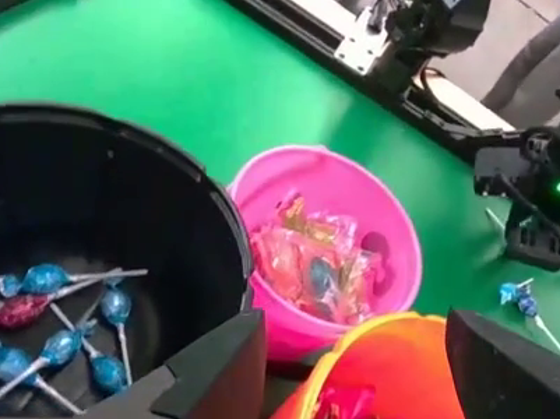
Which edge of the image, left or right, is the gripper closer to than the blue lollipop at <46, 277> is?
right
Which way should the blue lollipop slide to reach the nearer side edge of the photo, right or left?
left
If the black bucket at <18, 186> were dragged vertically to the bottom of the photo, would the bottom-right quarter contain it?
no
